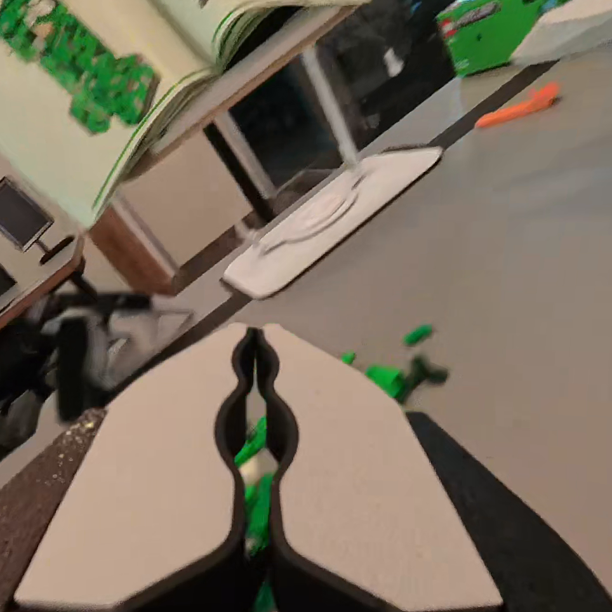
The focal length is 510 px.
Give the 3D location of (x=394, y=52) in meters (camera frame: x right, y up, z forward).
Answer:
(0.474, 1.445, 3.278)

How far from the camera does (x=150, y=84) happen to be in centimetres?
42.0

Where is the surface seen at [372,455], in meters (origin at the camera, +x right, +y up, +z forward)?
(0.010, -0.026, 0.085)

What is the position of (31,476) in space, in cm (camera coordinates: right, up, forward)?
(-4.4, -2.8, 7.5)

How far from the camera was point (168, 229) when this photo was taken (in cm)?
388.1

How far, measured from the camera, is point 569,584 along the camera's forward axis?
0.217ft

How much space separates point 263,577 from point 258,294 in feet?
0.988

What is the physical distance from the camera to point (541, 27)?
0.965ft

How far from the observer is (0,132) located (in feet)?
1.456

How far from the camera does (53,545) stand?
64 mm

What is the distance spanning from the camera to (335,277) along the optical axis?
0.435 metres

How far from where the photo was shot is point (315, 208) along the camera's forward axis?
0.573m

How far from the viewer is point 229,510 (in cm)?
7.2
